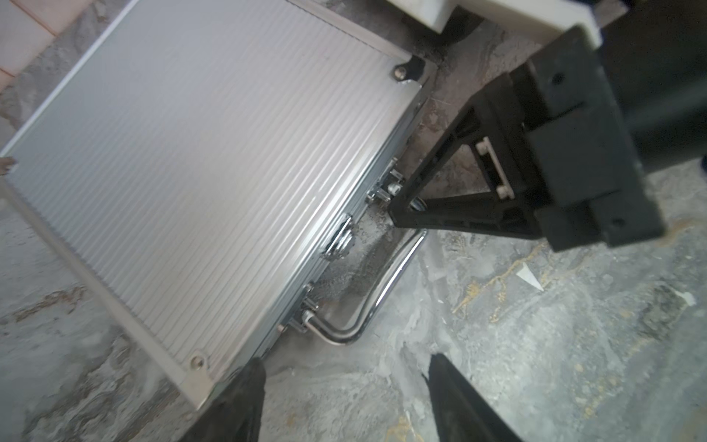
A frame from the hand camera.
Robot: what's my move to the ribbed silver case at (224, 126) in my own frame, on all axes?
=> 77 millimeters left, 70 millimeters up, 102 millimeters forward.
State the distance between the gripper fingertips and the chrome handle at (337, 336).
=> 75 millimeters.
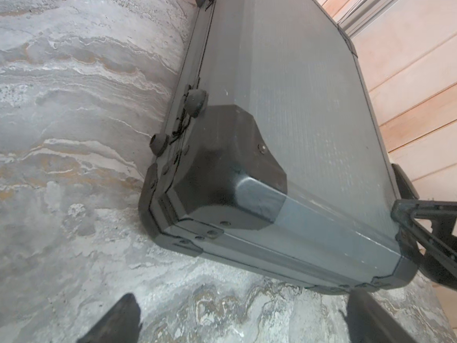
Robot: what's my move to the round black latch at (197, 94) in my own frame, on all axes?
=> 27 millimeters left, 47 millimeters up, 87 millimeters forward.
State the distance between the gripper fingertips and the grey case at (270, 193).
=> 47 millimeters.
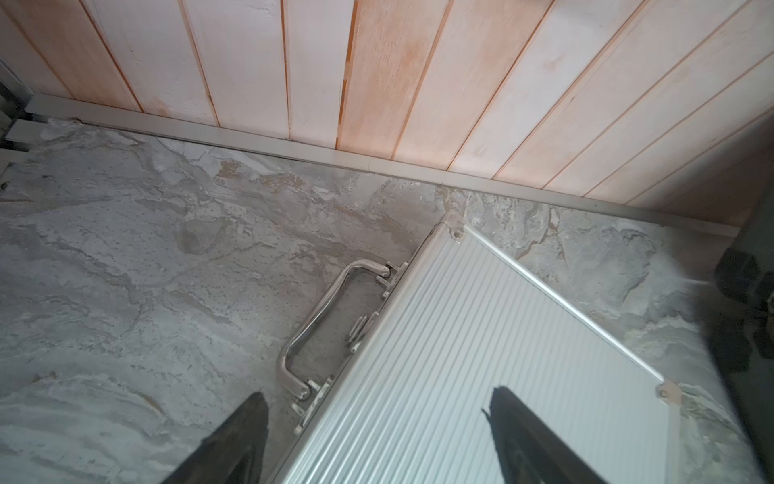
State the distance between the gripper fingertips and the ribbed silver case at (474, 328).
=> 95 millimeters.
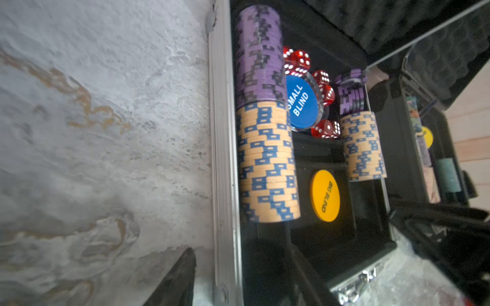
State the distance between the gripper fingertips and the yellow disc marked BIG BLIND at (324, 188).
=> 111 millimeters.
